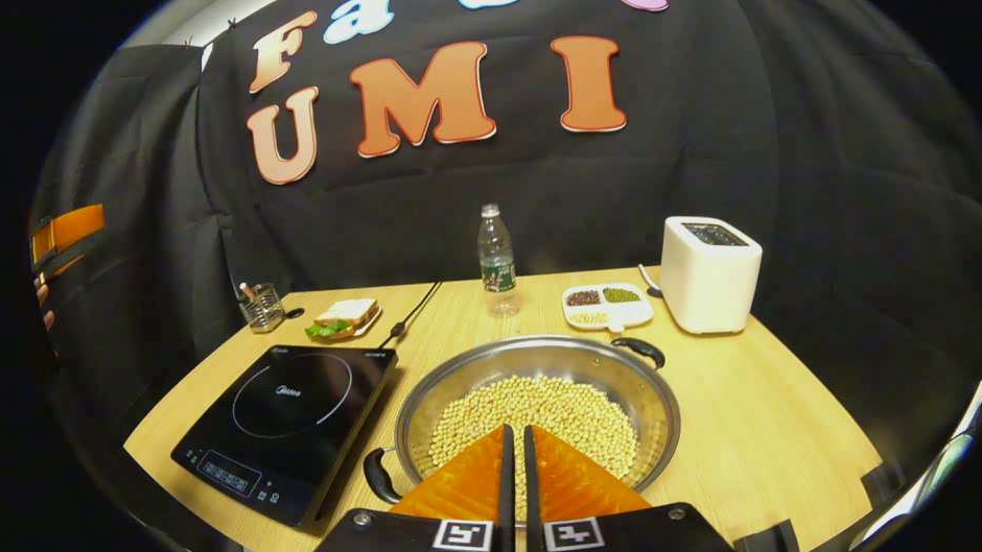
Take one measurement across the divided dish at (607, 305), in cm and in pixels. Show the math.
Actual span ≈ 16.1 cm
Opposite edges: (562, 307), (651, 307)
Span in the image = 651 − 562 = 89 px
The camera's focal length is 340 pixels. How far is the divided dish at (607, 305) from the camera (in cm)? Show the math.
Depth = focal length × actual span ÷ span in the image = 340 × 16.1 ÷ 89 = 61.5 cm
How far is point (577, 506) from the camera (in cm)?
8.1
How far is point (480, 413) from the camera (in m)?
0.364
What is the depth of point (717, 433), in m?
0.282
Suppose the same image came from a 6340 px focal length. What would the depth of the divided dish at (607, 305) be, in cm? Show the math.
Depth = focal length × actual span ÷ span in the image = 6340 × 16.1 ÷ 89 = 1146.9 cm
